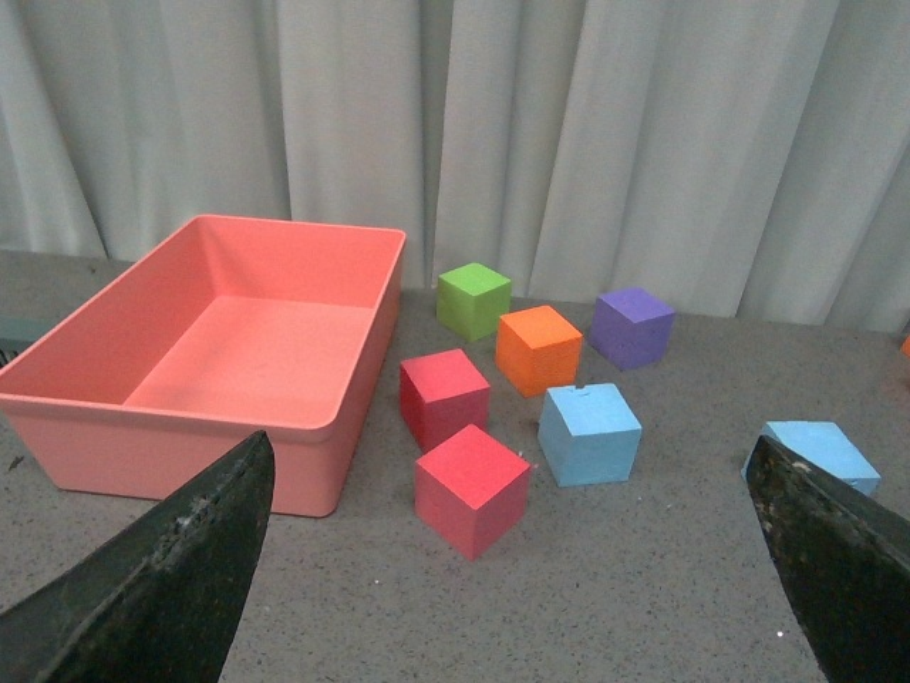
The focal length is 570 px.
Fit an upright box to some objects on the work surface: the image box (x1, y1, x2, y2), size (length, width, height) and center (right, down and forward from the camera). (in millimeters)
1. red cube: [415, 425, 532, 561], [62, 60, 59], [12, 114, 414] mm

